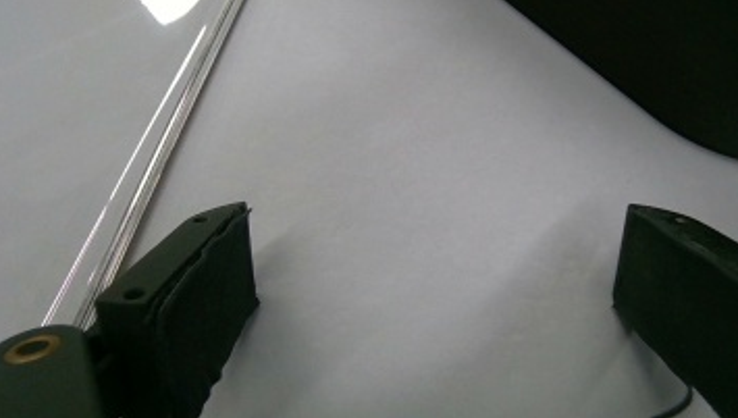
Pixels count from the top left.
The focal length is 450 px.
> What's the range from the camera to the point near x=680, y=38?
Around 9.6 cm
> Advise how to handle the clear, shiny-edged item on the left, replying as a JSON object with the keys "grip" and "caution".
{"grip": "Close gently on the edge with light, even pressure", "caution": "It is see-through and reflective, so its edges may be hard to detect, and it could scratch or crack"}
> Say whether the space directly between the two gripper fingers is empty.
Yes, there is only bare pale surface between the two fingers.
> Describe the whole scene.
Two dark gripper fingers are held open over a plain, pale grey surface. A clear item with a shiny straight edge and a bright reflection lies on the left, and part of a smooth black object with a rounded corner shows at the top right. A thin dark cord-like curve is visible near the bottom right.
